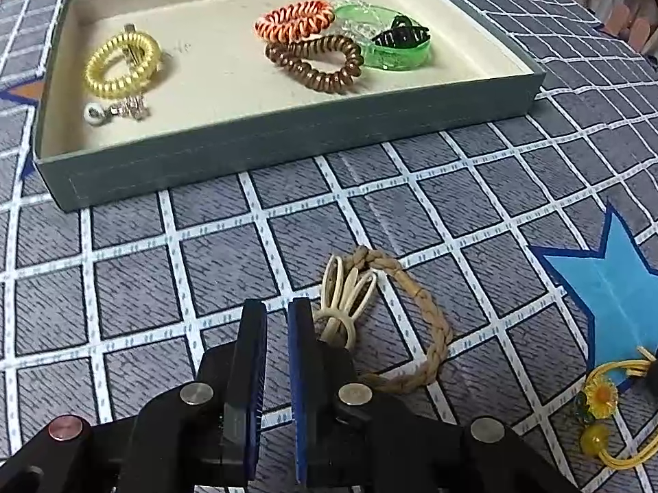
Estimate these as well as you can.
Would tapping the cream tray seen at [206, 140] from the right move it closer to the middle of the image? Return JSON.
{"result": "no"}
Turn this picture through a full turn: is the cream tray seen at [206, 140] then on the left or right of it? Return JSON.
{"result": "left"}
